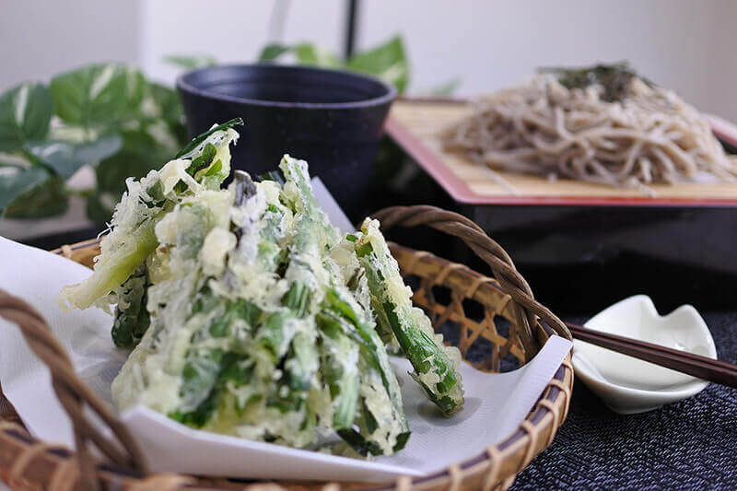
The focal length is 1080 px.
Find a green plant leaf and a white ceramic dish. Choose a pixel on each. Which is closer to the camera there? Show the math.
Green plant leaf: at (74, 153), depth ~ 46.8 cm
White ceramic dish: at (634, 372), depth ~ 37.6 cm
Comparison: 37.6 < 46.8
Closer to the camera: white ceramic dish
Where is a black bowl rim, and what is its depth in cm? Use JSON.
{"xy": [276, 103], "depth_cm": 41.0}
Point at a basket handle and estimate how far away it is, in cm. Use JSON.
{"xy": [488, 256], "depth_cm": 35.8}
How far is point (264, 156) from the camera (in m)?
0.420
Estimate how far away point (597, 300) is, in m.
0.436
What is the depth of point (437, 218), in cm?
37.5
